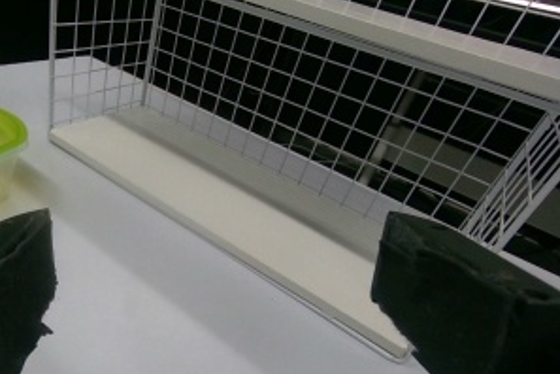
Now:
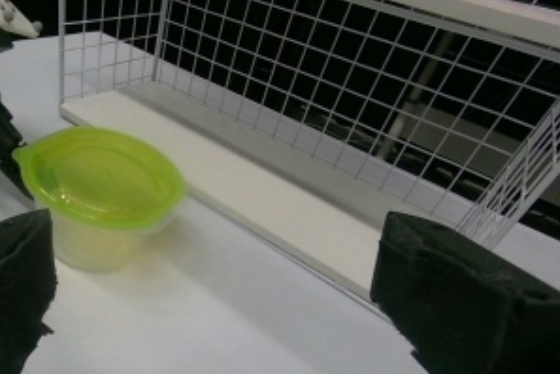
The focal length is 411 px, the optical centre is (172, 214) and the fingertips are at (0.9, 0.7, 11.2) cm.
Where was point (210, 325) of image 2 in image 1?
[192, 350]
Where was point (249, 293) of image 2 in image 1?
[234, 320]
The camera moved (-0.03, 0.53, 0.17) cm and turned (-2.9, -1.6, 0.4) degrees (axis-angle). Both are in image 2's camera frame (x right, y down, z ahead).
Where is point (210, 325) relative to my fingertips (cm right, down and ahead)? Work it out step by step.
Match in image 1: (192, 350)
Lens distortion: small
Corrected for the turn = (192, 350) rotated by (2.9, 1.6, -0.4) degrees = (204, 327)
Parallax in x = 204 − 210 = -6 px, too small to triangulate
Depth by eye ≈ 26.8 cm
Right of the camera = (x − centre x) × depth / focal length = (210 − 172) × 26.8 / 411 = 2.5 cm
Down from the camera = (y − centre y) × depth / focal length = (325 − 214) × 26.8 / 411 = 7.2 cm
From the fingertips = (right, down, depth) − fingertips = (2.5, 7.2, 26.8) − (0.9, 0.7, 11.2) = (1.6, 6.5, 15.6) cm
Would closing now pinch that exact spot? no
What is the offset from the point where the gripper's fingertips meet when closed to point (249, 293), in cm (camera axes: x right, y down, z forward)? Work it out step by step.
Match in image 1: (234, 320)
Lens distortion: small
Corrected for the turn = (234, 320) rotated by (2.9, 1.6, -0.4) degrees = (246, 298)
Parallax in y = 298 − 293 = 5 px, too small to triangulate
Depth by eye ≈ 29.7 cm
Right of the camera = (x − centre x) × depth / focal length = (249 − 172) × 29.7 / 411 = 5.6 cm
Down from the camera = (y − centre y) × depth / focal length = (293 − 214) × 29.7 / 411 = 5.7 cm
From the fingertips = (right, down, depth) − fingertips = (5.6, 5.7, 29.7) − (0.9, 0.7, 11.2) = (4.7, 5.0, 18.5) cm
Would closing now pinch that exact spot? no
